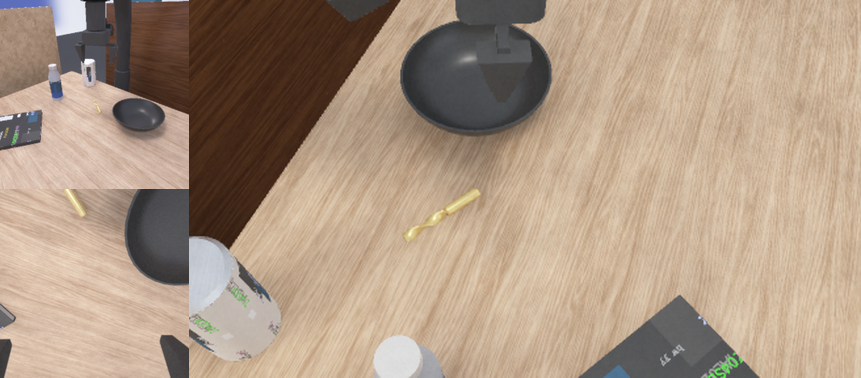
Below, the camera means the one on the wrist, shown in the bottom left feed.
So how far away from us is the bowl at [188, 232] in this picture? 28 cm.
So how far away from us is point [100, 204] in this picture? 25 cm.
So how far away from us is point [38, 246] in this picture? 28 cm.
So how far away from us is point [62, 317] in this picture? 35 cm.
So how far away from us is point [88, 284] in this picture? 32 cm.
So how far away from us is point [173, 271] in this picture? 28 cm.
